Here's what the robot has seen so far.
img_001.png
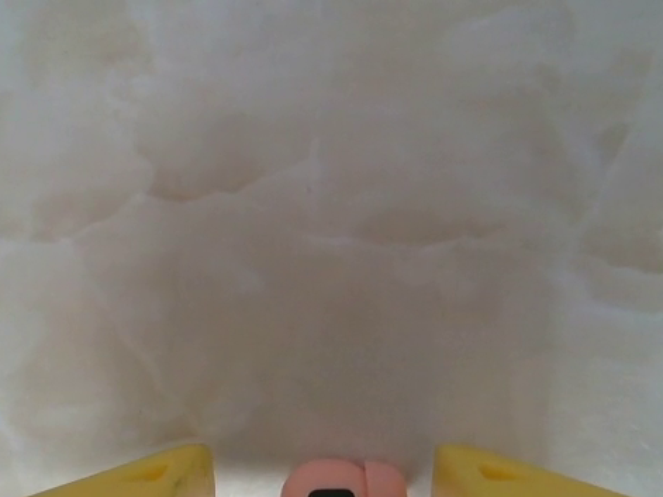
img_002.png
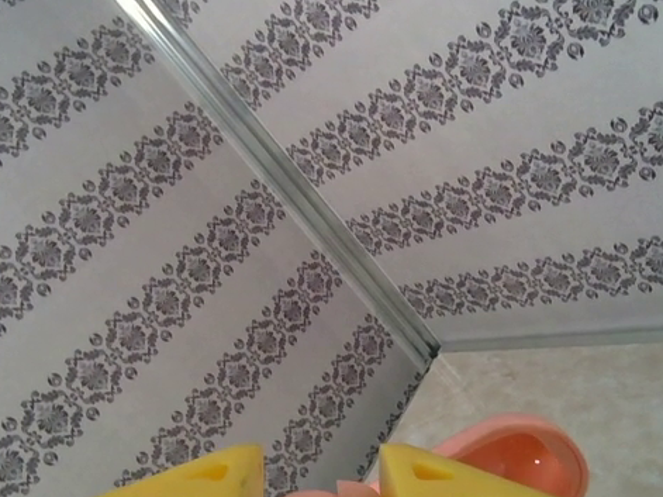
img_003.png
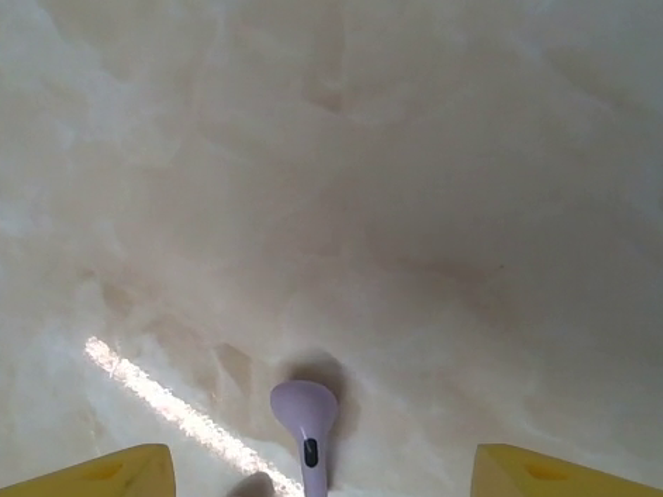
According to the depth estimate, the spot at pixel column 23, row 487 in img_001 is 10.4 centimetres from the camera.
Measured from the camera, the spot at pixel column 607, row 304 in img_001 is 9.2 centimetres away.
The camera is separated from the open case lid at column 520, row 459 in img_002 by 10.7 centimetres.
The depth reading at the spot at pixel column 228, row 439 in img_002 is 69.1 centimetres.
